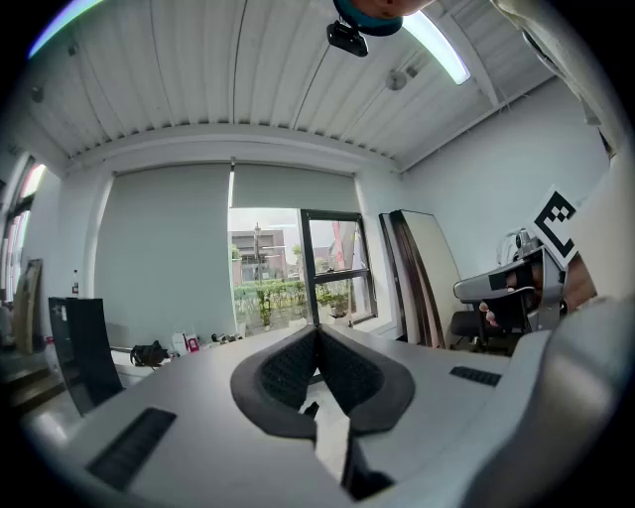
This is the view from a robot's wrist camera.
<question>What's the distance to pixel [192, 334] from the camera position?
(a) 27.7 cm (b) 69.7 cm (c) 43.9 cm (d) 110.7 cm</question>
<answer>d</answer>
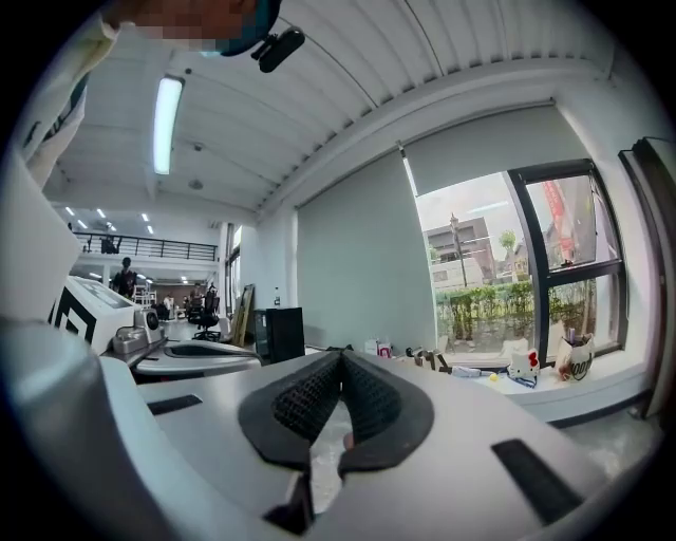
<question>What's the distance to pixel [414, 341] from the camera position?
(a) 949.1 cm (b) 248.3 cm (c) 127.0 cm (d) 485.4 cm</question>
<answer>c</answer>
